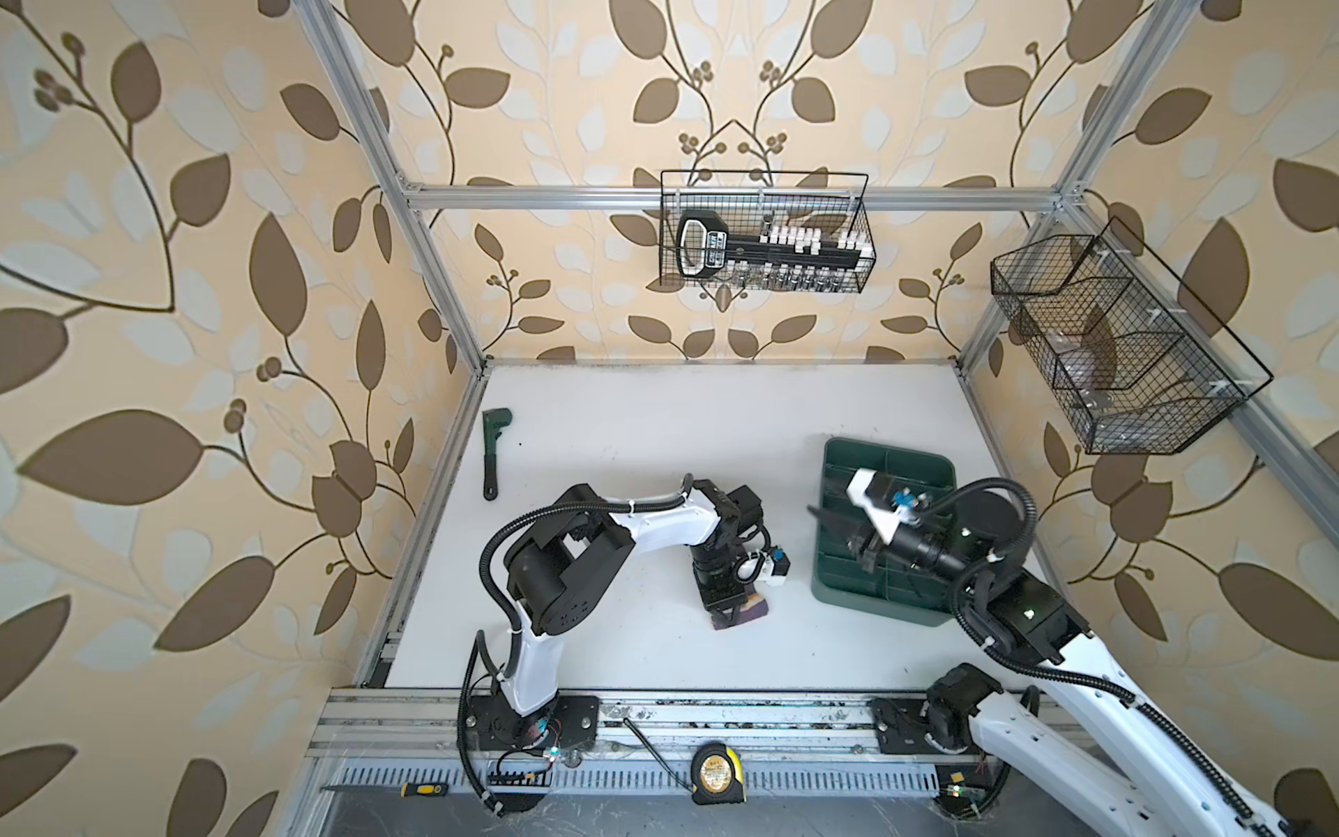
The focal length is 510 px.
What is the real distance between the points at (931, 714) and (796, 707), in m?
0.192
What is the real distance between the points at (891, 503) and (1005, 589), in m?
0.147
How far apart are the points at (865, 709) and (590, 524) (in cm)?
54.4
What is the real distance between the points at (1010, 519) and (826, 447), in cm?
47.9
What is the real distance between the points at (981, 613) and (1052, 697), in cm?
9.6
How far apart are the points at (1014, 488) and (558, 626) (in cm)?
44.3
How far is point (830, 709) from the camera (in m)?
0.768
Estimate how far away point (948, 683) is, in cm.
67.3
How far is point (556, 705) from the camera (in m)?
0.669
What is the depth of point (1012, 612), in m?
0.513
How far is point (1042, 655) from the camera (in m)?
0.479
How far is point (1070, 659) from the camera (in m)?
0.478
